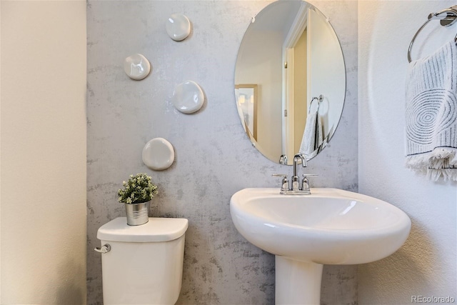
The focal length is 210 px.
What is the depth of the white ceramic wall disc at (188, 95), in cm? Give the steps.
Endpoints: (188, 80), (188, 114)
Actual size ≈ 16.5 cm
Apparent size = 114 - 80 = 34 px
Distance from the camera = focal length × actual size / apparent size = 210 × 16.5 / 34 = 101.9 cm
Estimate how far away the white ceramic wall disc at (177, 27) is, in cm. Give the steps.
Endpoints: (178, 13), (178, 41)
Actual size ≈ 13.8 cm
Apparent size = 41 - 13 = 28 px
Distance from the camera = focal length × actual size / apparent size = 210 × 13.8 / 28 = 103.5 cm
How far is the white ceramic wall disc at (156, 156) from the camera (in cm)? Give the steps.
Endpoints: (141, 154), (175, 154)
Actual size ≈ 16.3 cm
Apparent size = 175 - 141 = 34 px
Distance from the camera = focal length × actual size / apparent size = 210 × 16.3 / 34 = 100.7 cm
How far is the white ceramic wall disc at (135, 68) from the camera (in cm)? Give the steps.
Endpoints: (123, 67), (151, 67)
Actual size ≈ 13.6 cm
Apparent size = 151 - 123 = 28 px
Distance from the camera = focal length × actual size / apparent size = 210 × 13.6 / 28 = 102.0 cm
